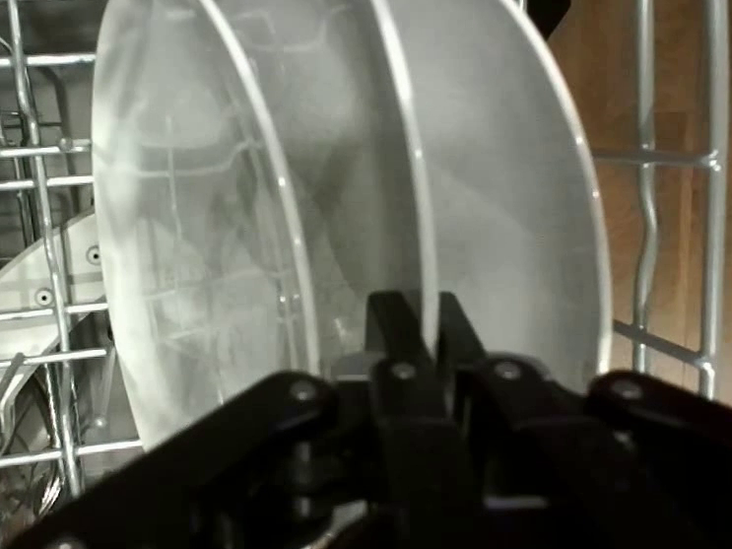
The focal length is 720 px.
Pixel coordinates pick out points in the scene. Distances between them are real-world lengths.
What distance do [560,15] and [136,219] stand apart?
2.407ft

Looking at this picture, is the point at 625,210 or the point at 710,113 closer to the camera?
the point at 710,113

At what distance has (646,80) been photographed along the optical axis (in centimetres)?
23.4

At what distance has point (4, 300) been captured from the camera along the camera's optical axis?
327mm

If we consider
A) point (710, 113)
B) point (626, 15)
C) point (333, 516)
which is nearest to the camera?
point (333, 516)

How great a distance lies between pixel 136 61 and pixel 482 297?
0.459 feet

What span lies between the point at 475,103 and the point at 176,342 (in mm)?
144

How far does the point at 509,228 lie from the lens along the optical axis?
0.191 meters

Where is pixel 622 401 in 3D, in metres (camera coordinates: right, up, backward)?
(0.041, -0.021, -0.124)

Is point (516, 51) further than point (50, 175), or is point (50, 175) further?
point (50, 175)

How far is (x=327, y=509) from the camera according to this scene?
0.410ft

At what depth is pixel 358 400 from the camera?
0.128 metres

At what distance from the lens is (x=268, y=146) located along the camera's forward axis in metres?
0.148

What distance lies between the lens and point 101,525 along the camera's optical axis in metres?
0.086

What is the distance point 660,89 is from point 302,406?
1.021 m

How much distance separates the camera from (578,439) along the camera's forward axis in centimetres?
10.4

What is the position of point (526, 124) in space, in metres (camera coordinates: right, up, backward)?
(0.038, 0.036, -0.179)

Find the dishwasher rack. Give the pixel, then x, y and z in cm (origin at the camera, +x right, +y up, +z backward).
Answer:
(715, 95), at (9.4, 4.9, -20.8)

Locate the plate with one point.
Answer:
(333, 104)
